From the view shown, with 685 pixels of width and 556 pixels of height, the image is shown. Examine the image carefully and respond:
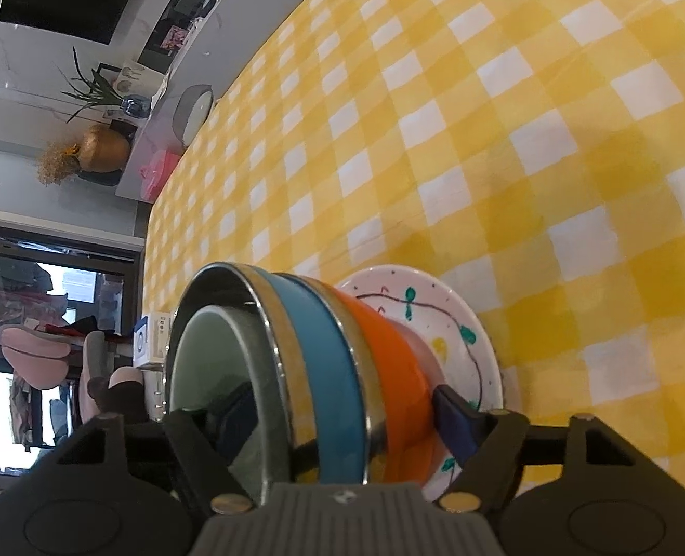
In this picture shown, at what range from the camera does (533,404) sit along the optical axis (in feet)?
0.51

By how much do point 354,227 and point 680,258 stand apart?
20.1 centimetres

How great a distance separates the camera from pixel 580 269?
14.9 cm

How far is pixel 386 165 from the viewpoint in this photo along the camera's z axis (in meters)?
0.25

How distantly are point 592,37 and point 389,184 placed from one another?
160 millimetres

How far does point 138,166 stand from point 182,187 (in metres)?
1.90

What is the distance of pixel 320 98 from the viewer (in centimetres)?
32.6

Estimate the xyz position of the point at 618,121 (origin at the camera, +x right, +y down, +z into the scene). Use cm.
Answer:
(12.9, -7.6, 13.9)

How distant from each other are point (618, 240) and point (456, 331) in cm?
8.6

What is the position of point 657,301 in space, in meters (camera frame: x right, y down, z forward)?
(0.128, 0.007, 0.120)

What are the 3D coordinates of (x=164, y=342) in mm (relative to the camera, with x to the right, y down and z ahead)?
(-258, 91, 518)

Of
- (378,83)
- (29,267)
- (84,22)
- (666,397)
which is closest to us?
(666,397)

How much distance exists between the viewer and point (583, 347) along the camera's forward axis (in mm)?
142

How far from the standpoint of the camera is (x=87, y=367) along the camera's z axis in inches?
53.57

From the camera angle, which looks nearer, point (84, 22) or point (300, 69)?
point (300, 69)

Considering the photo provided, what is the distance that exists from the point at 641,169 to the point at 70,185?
3.04 m

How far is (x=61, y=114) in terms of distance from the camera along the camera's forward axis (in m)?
1.82

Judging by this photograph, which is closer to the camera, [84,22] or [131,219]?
[84,22]

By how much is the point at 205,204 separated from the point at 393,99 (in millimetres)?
326

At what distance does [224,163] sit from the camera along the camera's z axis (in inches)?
18.59

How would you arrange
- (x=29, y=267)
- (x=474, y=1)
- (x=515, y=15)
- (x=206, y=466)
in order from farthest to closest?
(x=29, y=267), (x=474, y=1), (x=515, y=15), (x=206, y=466)

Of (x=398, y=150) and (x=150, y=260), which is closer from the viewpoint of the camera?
(x=398, y=150)

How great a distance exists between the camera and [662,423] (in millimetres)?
108
